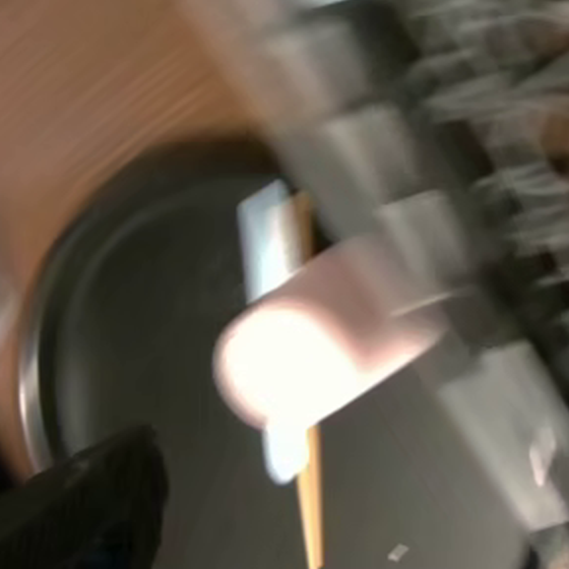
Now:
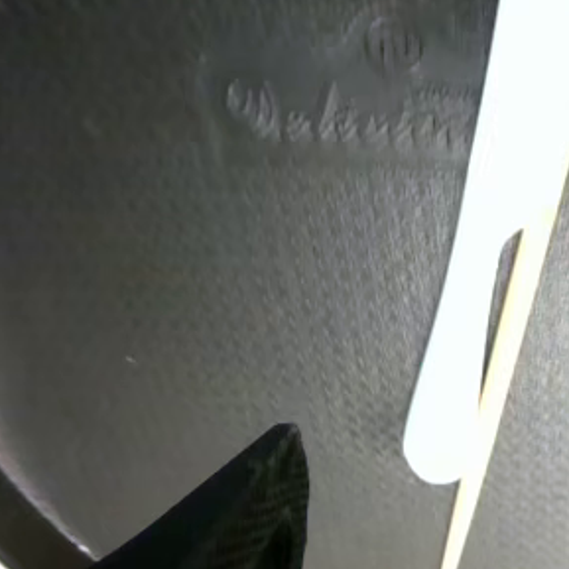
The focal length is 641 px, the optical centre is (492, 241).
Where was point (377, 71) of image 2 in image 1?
[239, 263]
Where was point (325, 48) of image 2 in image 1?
[220, 256]
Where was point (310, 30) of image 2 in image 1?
[214, 250]
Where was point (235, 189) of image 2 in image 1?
[196, 320]
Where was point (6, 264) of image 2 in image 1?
[109, 370]
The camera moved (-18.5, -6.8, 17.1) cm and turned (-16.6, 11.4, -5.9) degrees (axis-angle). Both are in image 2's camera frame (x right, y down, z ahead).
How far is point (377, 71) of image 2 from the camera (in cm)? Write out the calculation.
Match in image 1: (239, 263)
Lens distortion: small
With the camera's turn undone = (239, 263) rotated by (16.6, -11.4, 5.9) degrees = (71, 27)
Shift in x = 71 - 377 = -306 px
Pixels from centre = 71 - 492 = -421 px
Depth = (focal length * move right - pixels from centre * move ahead) / shift = (641 * (-18.5) - (-421) * 17.1) / (-306) = (-11858.5 - (-7199.1)) / (-306) = -4659.4 / (-306) = 15.2 cm
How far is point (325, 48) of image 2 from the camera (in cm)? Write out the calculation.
Match in image 1: (220, 256)
Lens distortion: small
With the camera's turn undone = (220, 256) rotated by (16.6, -11.4, 5.9) degrees = (45, 15)
Shift in x = 45 - 325 = -280 px
Pixels from centre = 45 - 492 = -447 px
Depth = (focal length * move right - pixels from centre * move ahead) / shift = (641 * (-18.5) - (-447) * 17.1) / (-280) = (-11858.5 - (-7643.7)) / (-280) = -4214.8 / (-280) = 15.1 cm
